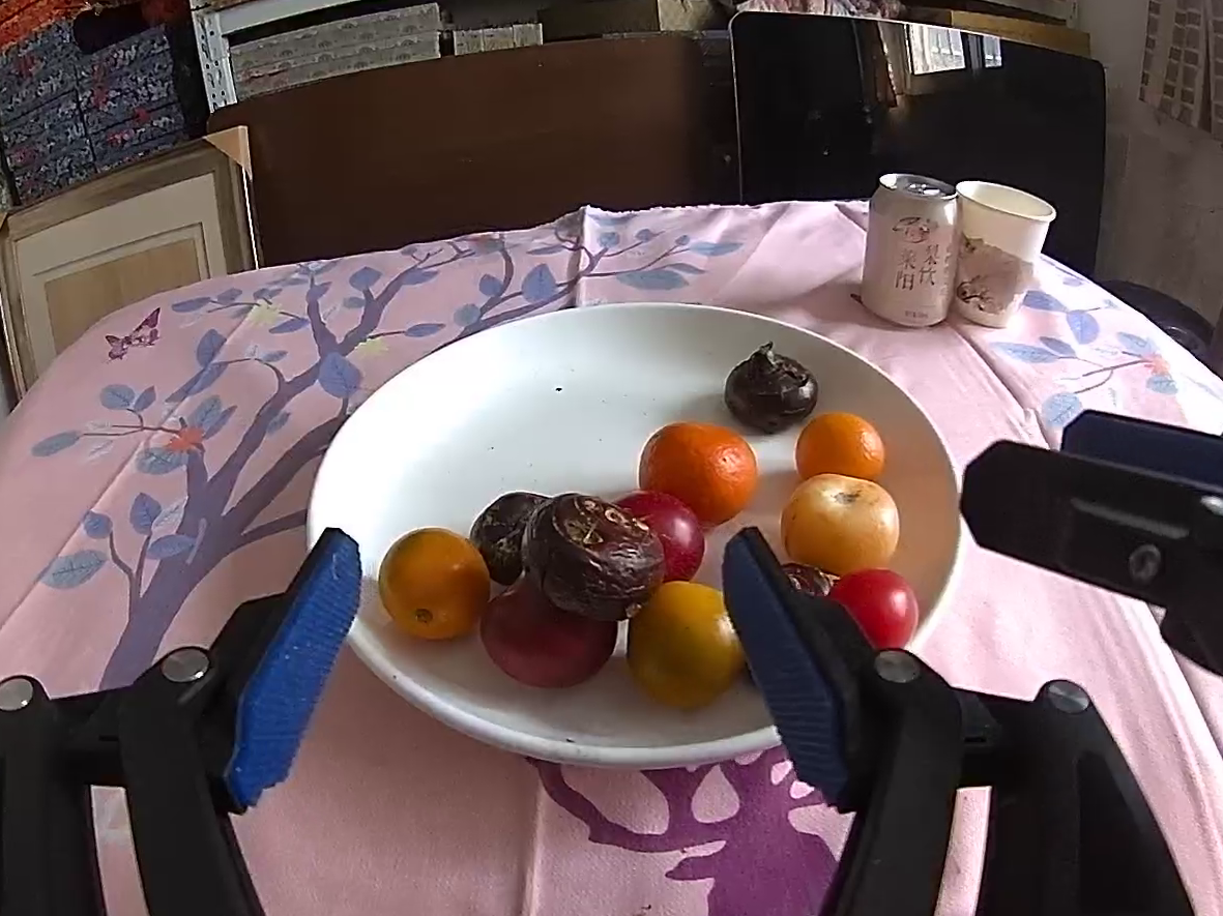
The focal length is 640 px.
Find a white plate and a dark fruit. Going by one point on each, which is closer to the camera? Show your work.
White plate: at (551, 405), depth ≈ 32.7 cm
Dark fruit: at (598, 564), depth ≈ 16.0 cm
Compare the depths: 16.0 < 32.7
Answer: dark fruit
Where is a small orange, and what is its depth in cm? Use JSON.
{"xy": [695, 462], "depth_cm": 22.2}
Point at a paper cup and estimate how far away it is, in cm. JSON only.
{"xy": [1000, 223], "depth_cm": 31.3}
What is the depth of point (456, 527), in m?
0.258
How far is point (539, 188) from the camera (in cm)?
108.5
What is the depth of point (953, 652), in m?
0.178
